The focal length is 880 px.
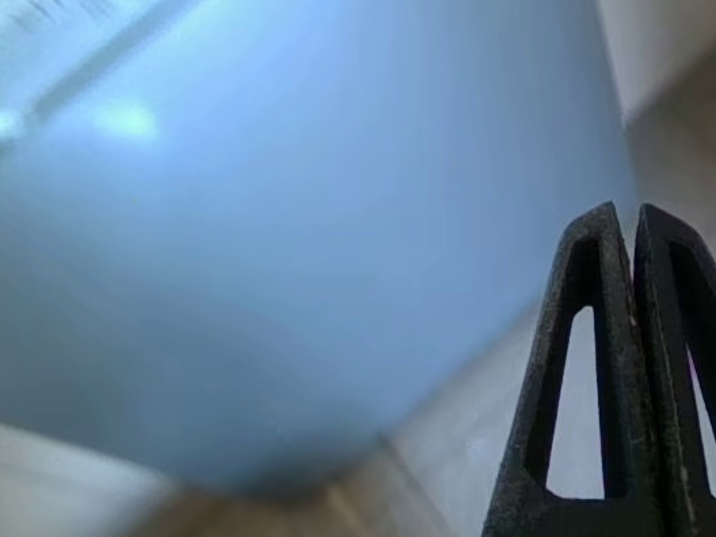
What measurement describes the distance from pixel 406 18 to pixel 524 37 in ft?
0.437

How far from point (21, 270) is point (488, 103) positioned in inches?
15.35

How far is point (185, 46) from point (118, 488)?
0.583m

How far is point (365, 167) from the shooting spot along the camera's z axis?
74.0 centimetres

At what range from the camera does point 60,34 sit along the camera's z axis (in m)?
0.539

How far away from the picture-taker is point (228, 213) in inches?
27.31

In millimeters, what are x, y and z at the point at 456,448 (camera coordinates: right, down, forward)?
(128, 229, 1121)

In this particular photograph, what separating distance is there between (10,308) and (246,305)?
19.0cm

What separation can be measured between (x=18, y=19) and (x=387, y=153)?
1.002 ft

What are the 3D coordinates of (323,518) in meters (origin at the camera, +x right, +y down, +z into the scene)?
(-0.039, 0.321, 1.162)

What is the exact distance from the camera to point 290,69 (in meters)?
0.635

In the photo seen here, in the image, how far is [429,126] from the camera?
751 millimetres

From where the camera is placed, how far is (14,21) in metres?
0.523

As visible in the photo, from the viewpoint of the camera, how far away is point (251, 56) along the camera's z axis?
2.004 ft

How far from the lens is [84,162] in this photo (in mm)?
601

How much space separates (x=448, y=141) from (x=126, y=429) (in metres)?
0.368

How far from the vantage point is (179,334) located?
75.4 cm

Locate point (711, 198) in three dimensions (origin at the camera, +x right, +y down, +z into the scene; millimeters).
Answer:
(472, -96, 1104)
